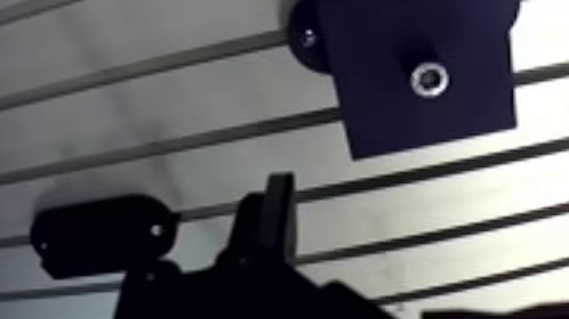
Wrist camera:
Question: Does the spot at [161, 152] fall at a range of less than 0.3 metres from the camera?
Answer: Nope

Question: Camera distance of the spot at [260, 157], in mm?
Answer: 350

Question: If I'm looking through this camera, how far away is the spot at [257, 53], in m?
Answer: 0.31

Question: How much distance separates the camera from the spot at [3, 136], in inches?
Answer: 14

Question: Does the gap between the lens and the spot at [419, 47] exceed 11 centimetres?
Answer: Yep

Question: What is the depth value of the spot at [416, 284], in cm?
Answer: 40

